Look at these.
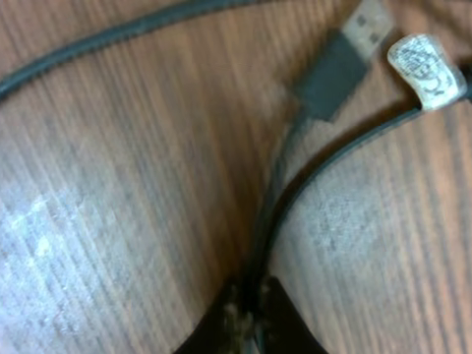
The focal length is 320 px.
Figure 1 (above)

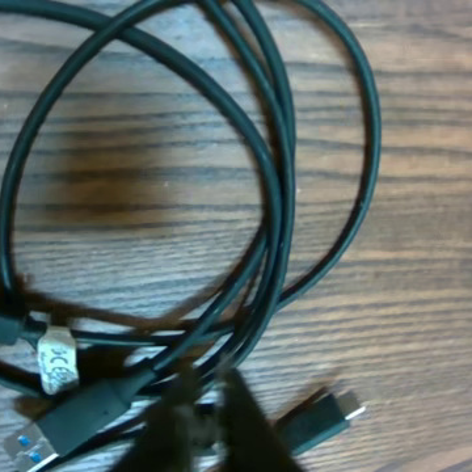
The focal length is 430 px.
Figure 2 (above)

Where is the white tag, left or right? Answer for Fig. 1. Right
